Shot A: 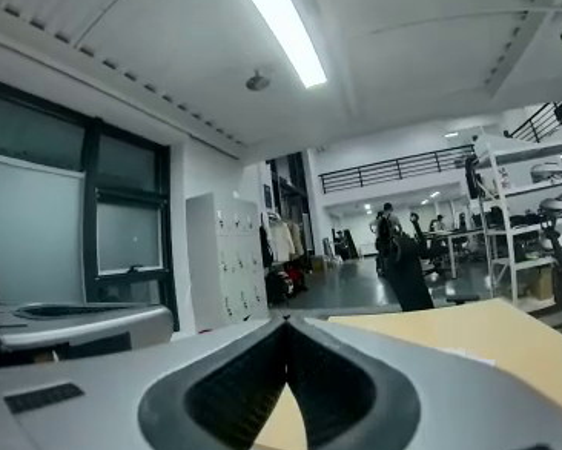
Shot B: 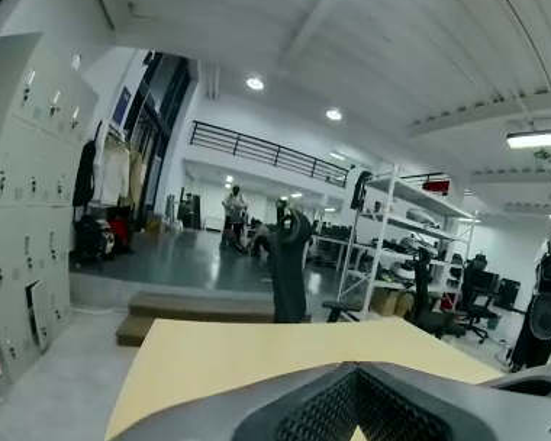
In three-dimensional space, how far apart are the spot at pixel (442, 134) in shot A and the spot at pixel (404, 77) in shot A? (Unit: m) 3.23
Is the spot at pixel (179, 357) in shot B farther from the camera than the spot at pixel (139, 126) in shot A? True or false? false
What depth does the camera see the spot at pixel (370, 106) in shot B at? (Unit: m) 2.46
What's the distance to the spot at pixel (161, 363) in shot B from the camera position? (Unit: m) 0.43
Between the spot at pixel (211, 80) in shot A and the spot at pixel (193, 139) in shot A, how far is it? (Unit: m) 0.85
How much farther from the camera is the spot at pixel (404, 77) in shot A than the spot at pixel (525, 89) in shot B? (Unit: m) 1.02
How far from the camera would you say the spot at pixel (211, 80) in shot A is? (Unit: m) 1.93
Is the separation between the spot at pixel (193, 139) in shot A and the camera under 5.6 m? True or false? true
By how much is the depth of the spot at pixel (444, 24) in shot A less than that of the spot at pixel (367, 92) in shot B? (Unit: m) 1.03
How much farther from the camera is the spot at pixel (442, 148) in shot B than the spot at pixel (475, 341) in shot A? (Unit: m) 2.08
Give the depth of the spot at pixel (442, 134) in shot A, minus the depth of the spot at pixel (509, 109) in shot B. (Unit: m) 3.04
